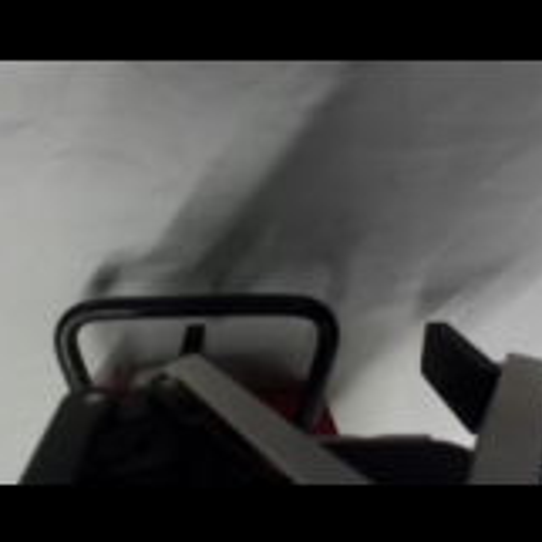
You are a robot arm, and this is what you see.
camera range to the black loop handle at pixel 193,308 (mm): 143
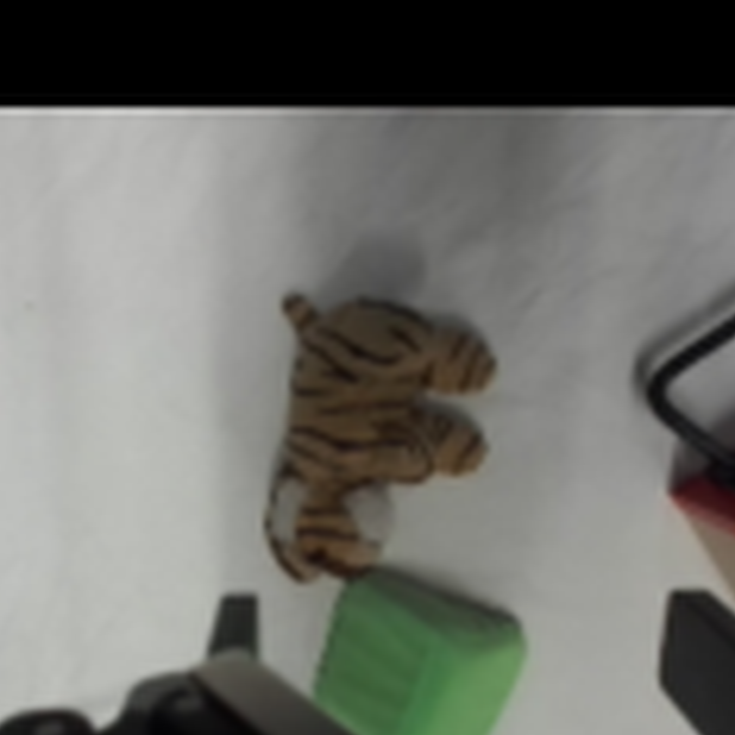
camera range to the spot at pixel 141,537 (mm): 392
